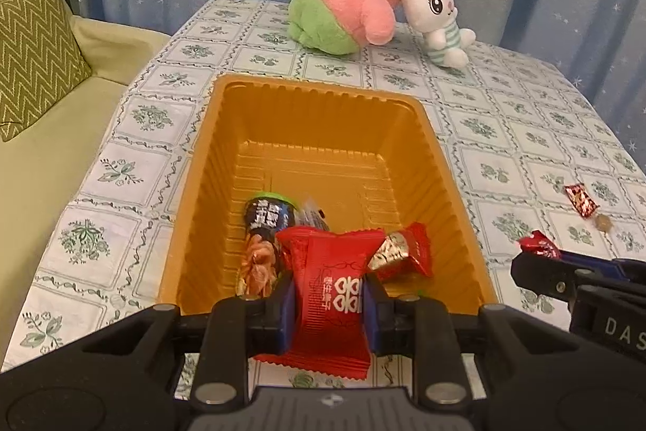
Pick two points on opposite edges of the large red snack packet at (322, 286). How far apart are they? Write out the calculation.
Physical size ≈ 5.5 cm
Opposite edges: (312, 370), (330, 232)
Size in pixels = sqrt((330 - 312)^2 + (370 - 232)^2) = 139 px
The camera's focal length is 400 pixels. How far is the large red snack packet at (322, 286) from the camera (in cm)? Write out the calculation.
Depth = focal length * physical size / size in pixels = 400 * 5.5 / 139 = 15.8 cm
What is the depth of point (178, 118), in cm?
41.7
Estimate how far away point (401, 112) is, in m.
0.406
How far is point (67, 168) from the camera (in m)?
0.765
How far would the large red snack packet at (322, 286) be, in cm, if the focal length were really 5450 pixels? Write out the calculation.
Depth = focal length * physical size / size in pixels = 5450 * 5.5 / 139 = 215.6 cm
